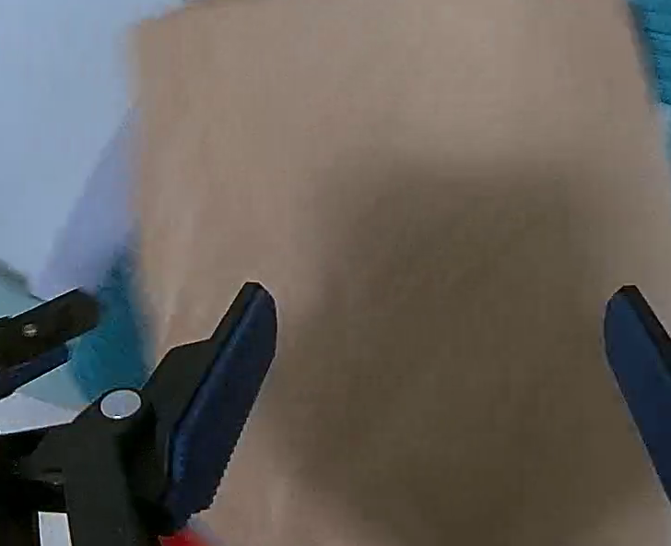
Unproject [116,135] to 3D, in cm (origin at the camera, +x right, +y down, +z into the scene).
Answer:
(-21.2, -12.0, 50.3)

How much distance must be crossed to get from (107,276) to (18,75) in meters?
0.204

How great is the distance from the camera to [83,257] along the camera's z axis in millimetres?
513

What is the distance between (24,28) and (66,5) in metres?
0.047

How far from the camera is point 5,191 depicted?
452mm

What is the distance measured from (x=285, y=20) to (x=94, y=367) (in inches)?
15.11

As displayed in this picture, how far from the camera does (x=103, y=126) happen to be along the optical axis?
1.634 ft

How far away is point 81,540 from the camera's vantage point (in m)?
0.058

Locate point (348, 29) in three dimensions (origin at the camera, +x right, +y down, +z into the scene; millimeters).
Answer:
(4, -99, 217)

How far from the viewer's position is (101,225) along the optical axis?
1.691 ft

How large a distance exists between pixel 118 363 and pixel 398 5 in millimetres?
396

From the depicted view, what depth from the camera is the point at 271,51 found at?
0.238m

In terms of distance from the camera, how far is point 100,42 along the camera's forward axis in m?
0.471

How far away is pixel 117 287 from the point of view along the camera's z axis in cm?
51.2

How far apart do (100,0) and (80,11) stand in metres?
0.022

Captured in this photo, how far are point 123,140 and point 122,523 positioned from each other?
0.503m

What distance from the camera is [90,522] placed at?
6.1 centimetres

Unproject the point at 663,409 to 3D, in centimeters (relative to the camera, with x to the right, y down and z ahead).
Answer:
(5.0, 2.4, 7.8)
